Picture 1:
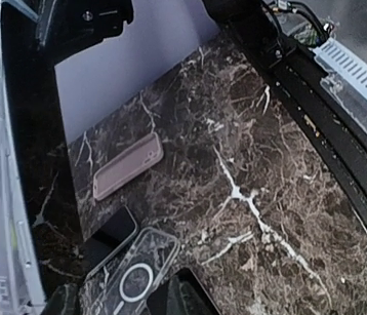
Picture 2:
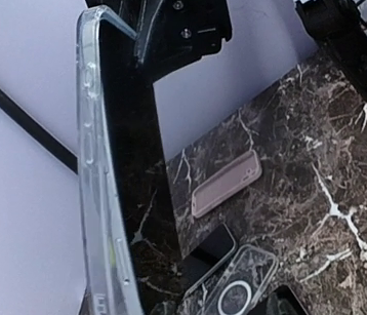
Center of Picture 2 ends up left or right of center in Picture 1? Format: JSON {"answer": "left"}
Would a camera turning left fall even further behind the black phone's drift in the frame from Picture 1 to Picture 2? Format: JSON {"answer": "yes"}
